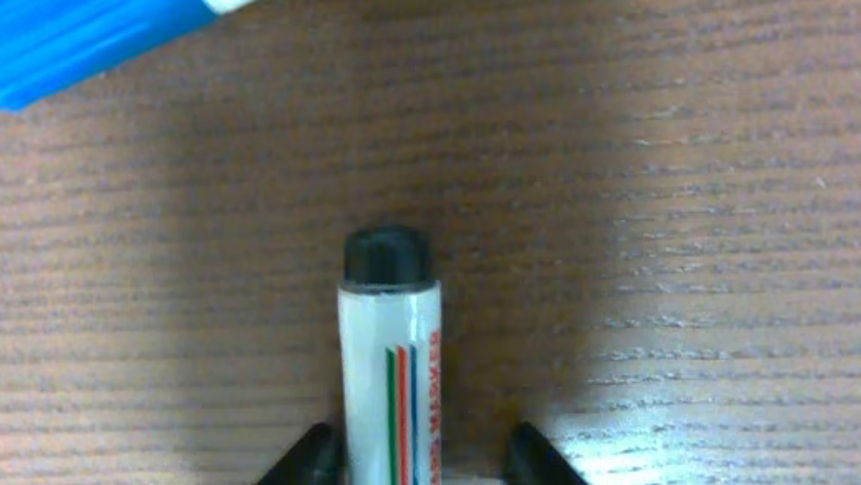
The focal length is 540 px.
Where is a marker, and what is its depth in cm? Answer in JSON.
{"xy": [390, 287], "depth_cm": 8.0}
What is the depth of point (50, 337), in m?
0.102
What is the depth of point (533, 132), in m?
0.089
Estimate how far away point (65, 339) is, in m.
0.102
